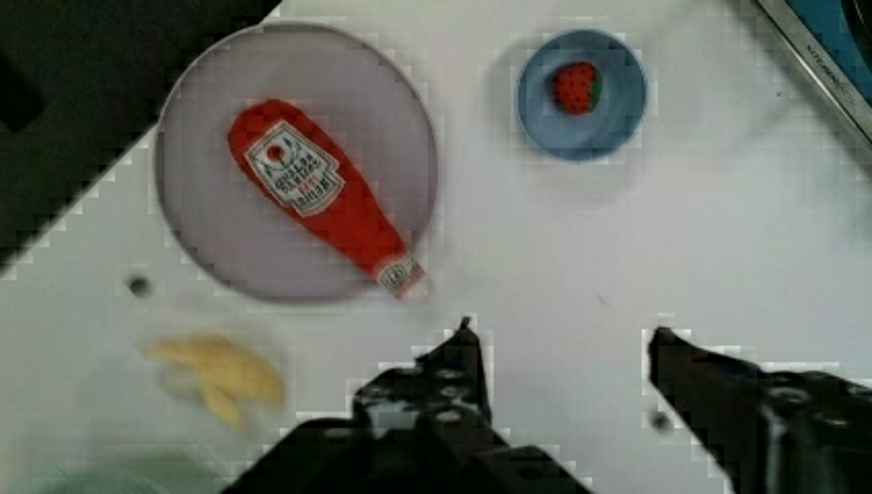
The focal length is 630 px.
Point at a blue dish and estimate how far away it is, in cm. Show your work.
Location: (583, 138)
Opposite edges: (535, 143), (628, 49)
Size in the image = √((628 − 535)² + (143 − 49)²) = 132 px
Physical size ≈ 10.8 cm
Depth = focal length × physical size / size in the image = 630 × 10.8 / 132 = 51.5 cm
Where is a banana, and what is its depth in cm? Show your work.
Location: (219, 373)
Opposite edges: (198, 394), (244, 344)
Size in the image = √((244 − 198)² + (394 − 344)²) = 68 px
Physical size ≈ 5.7 cm
Depth = focal length × physical size / size in the image = 630 × 5.7 / 68 = 52.8 cm
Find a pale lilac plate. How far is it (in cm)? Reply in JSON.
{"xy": [216, 256], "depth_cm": 54.5}
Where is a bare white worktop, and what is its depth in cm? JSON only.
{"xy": [636, 237], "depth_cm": 56.7}
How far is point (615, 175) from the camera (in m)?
0.567
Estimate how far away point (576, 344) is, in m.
0.559
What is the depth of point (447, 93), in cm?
55.8
